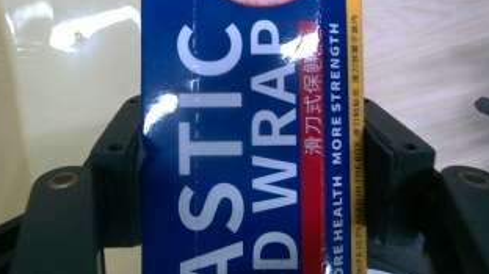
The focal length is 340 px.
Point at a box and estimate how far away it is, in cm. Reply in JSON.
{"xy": [248, 102], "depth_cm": 8.0}
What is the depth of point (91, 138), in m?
0.354
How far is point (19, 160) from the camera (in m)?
0.323
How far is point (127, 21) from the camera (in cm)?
35.2
